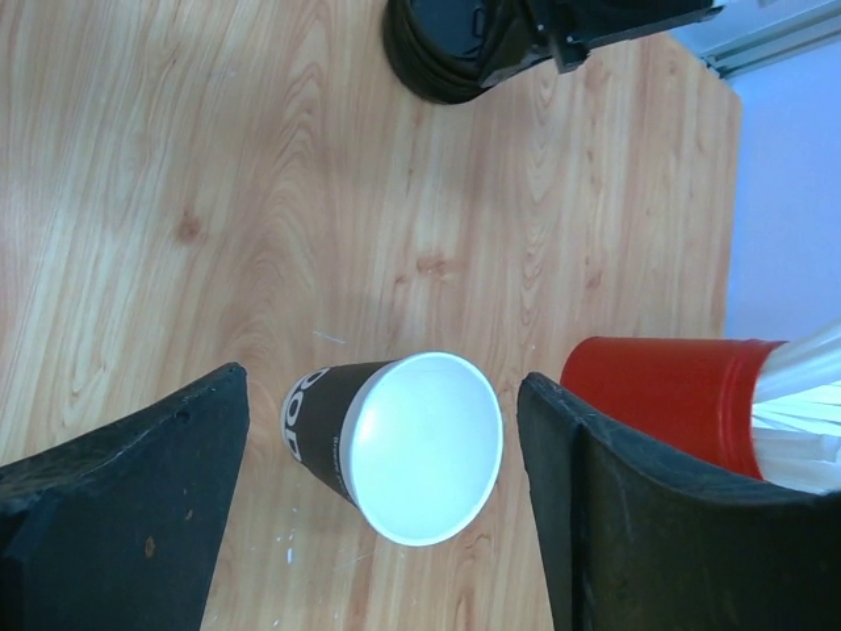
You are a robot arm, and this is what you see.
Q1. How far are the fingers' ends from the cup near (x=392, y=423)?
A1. Approx. 10.9 cm.

